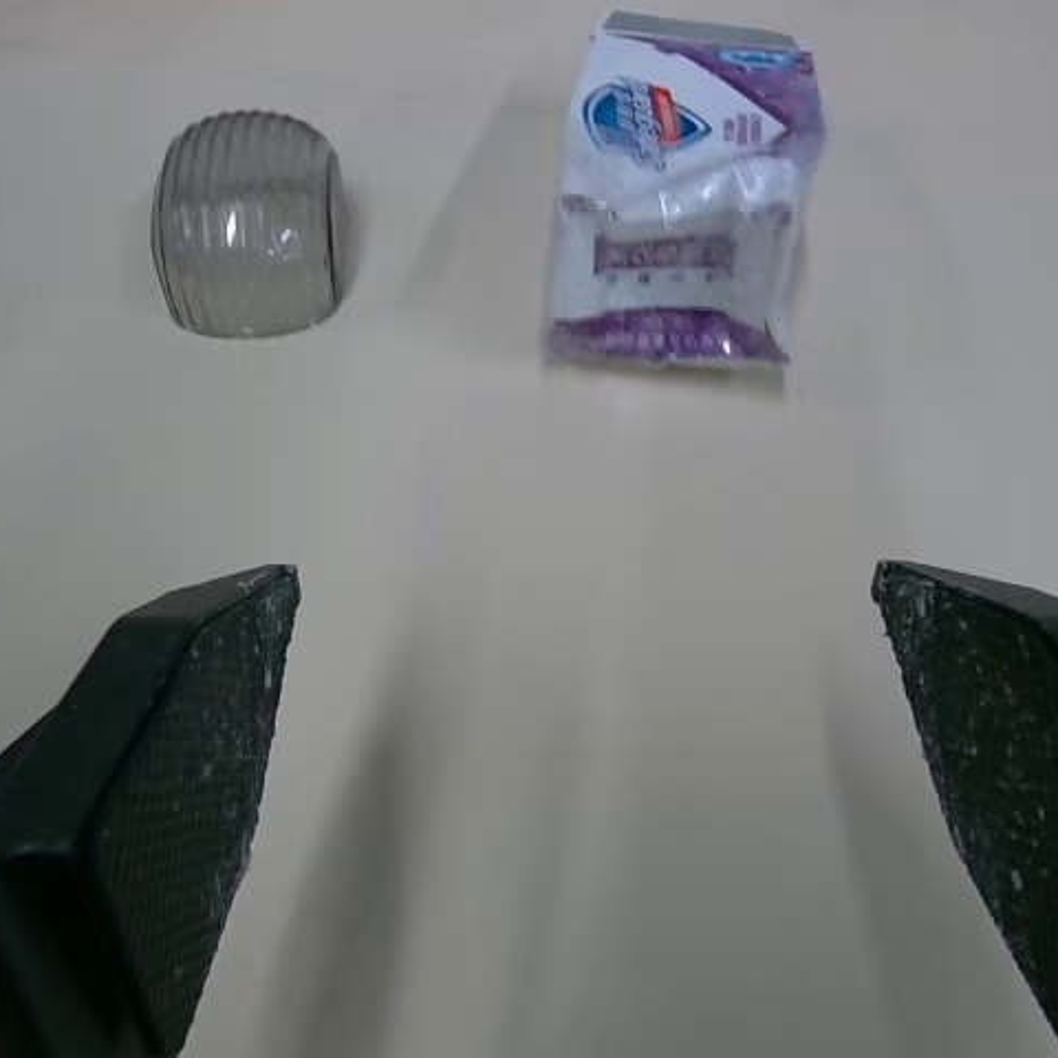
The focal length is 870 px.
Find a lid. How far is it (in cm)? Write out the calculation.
Location: (252, 252)
Edge pixels: (249, 111), (249, 338)
Span in the image = 338 − 111 = 227 px
Physical span ≈ 5.5 cm
Distance from the camera = focal length × physical span ÷ span in the image = 870 × 5.5 ÷ 227 = 21.1 cm
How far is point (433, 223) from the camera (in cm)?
23.9
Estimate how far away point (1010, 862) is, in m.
0.075
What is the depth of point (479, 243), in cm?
23.4
